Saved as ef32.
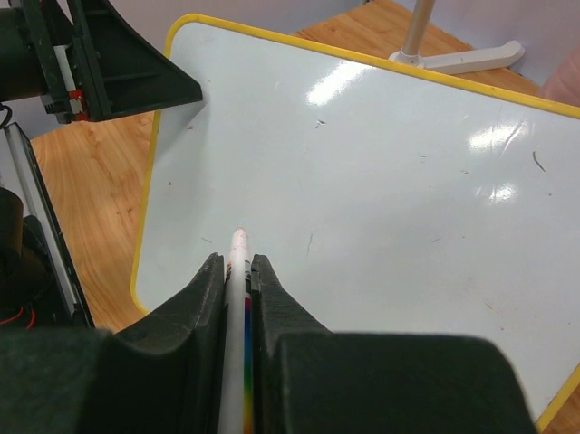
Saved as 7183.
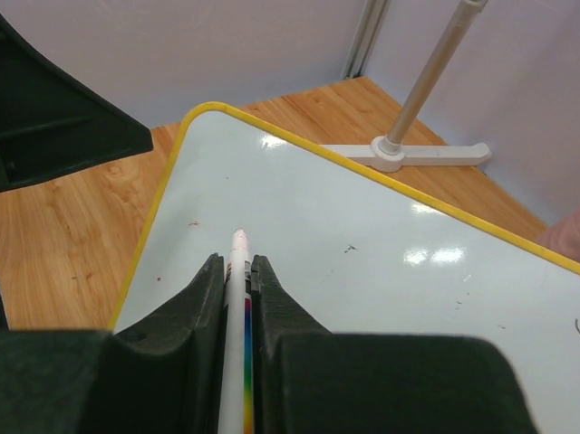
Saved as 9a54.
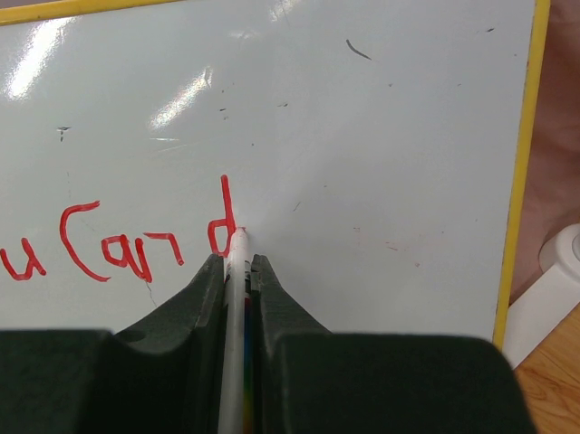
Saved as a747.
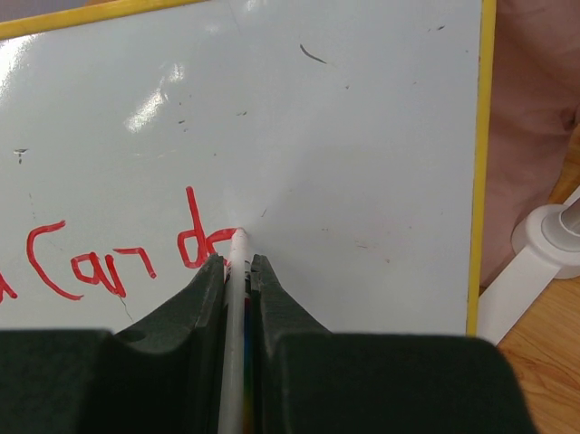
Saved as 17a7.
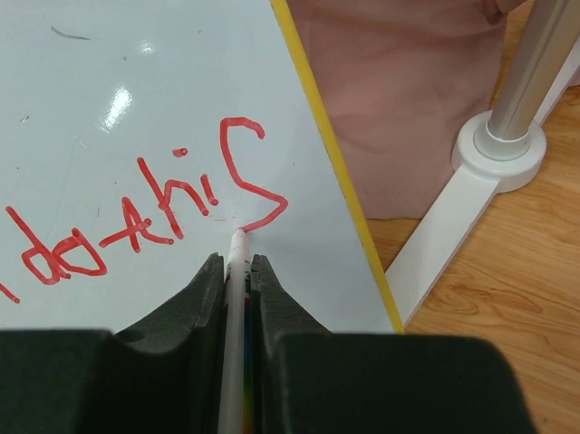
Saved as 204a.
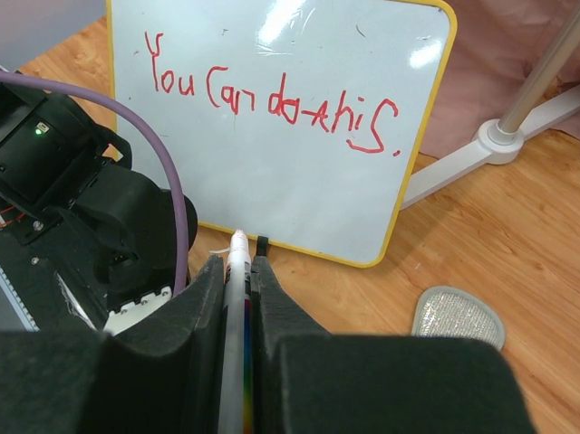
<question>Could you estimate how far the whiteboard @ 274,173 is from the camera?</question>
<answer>About 43.7 cm.</answer>
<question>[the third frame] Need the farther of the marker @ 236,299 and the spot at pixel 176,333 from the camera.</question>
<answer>The marker @ 236,299.</answer>
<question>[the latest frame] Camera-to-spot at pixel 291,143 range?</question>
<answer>About 41.8 cm.</answer>
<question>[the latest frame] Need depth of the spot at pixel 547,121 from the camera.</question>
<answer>About 55.5 cm.</answer>
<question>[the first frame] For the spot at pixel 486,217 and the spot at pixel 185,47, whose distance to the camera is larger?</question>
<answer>The spot at pixel 185,47.</answer>
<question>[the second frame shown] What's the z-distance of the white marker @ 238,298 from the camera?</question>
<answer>About 12.0 cm.</answer>
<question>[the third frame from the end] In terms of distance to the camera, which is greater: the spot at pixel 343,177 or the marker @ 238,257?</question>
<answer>The spot at pixel 343,177.</answer>
